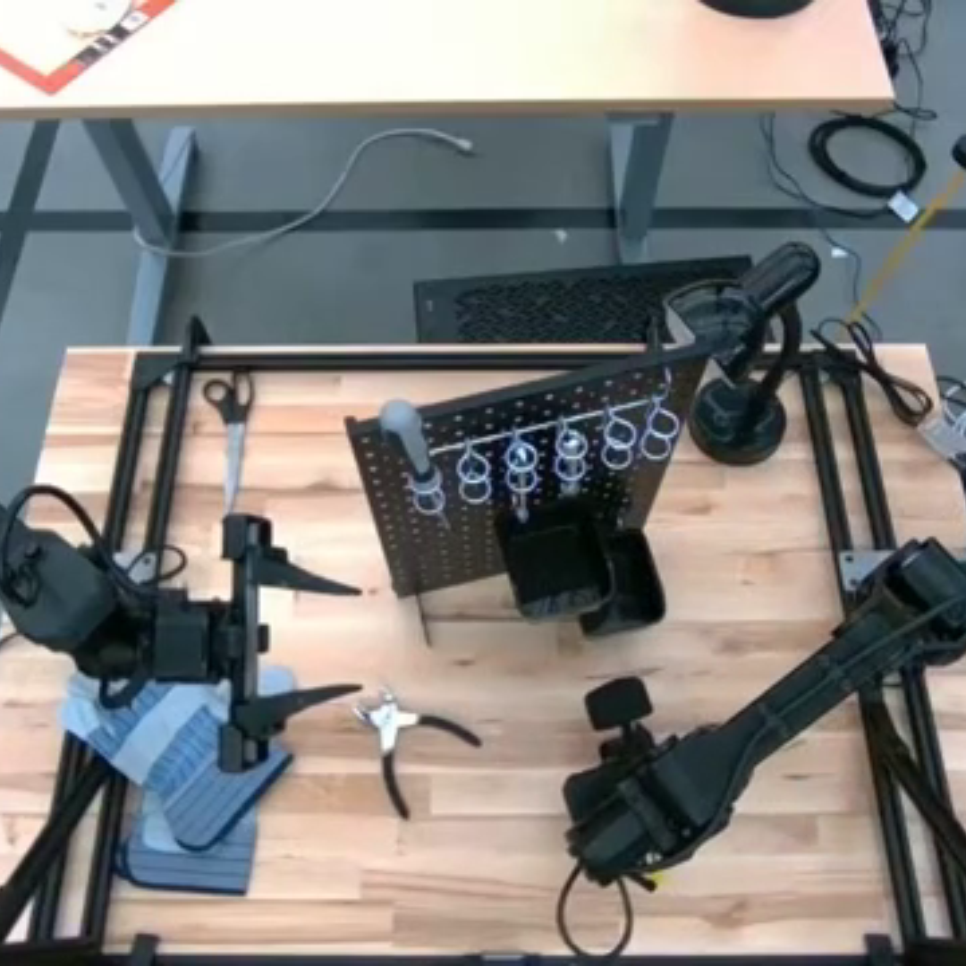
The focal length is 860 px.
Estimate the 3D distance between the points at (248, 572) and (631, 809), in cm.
38.1
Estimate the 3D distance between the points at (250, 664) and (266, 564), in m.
0.076
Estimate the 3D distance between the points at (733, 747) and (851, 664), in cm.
11.2
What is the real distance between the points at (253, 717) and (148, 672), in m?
0.083
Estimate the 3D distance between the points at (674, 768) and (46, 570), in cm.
48.6
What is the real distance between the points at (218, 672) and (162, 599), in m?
0.073
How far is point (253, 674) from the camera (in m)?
0.614
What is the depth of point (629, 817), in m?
0.724
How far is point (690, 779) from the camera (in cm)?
67.6
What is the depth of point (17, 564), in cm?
56.0
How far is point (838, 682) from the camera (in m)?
0.639
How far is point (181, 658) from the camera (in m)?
0.543
